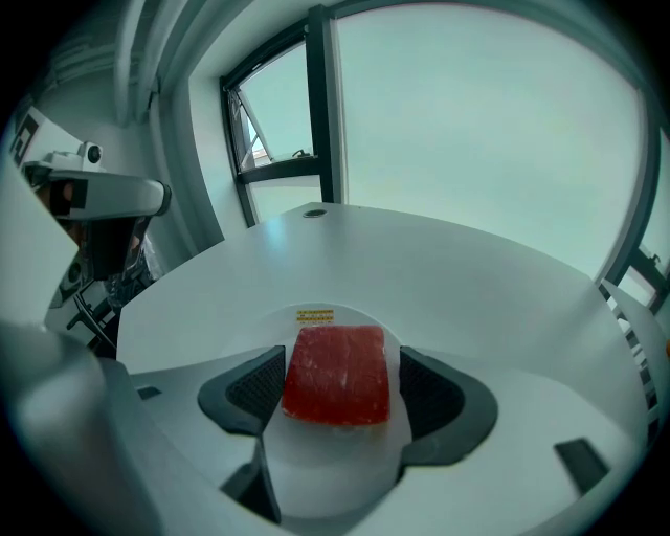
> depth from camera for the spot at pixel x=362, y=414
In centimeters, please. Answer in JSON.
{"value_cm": 6.3}
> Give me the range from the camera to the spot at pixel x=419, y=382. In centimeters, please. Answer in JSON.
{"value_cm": 6.2}
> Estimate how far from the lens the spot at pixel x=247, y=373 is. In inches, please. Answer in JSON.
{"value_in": 2.1}
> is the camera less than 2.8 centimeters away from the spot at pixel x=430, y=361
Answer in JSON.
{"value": false}
